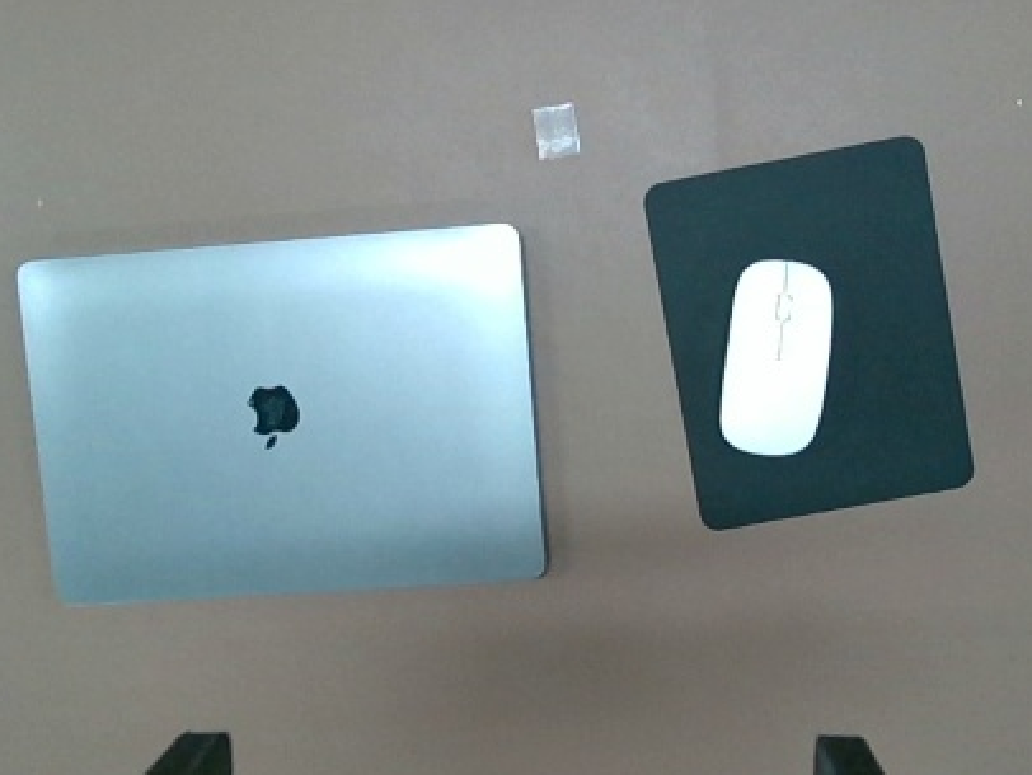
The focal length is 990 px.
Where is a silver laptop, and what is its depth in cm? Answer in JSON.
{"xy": [283, 415], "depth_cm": 58.3}
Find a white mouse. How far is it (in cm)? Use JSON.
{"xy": [779, 336], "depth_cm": 57.6}
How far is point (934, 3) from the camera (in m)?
0.555
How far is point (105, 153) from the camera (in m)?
0.585
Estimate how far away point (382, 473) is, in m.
0.585
